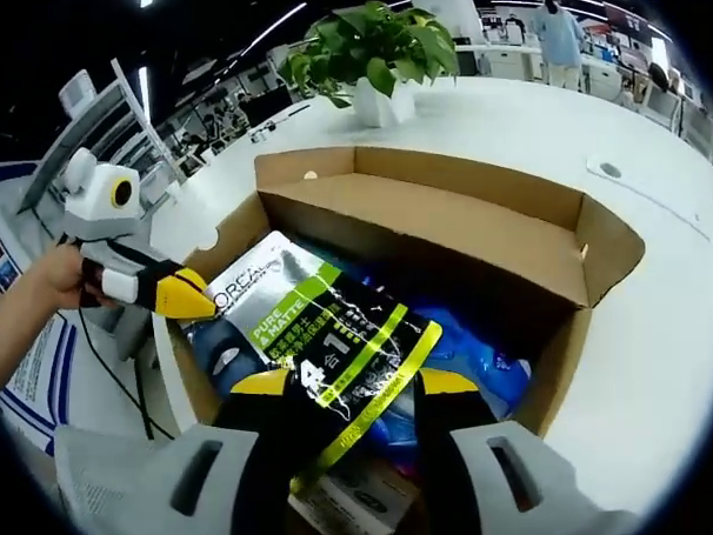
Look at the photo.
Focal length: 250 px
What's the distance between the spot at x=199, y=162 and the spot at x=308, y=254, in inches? Around 210.5 in, point to point.
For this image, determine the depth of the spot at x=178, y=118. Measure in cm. About 408.8 cm.
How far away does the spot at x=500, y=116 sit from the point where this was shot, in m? Approximately 0.372 m.
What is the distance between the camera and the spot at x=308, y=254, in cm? Depth: 17.6 cm.
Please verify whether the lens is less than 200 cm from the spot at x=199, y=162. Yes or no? no
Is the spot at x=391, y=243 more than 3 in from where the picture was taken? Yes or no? yes
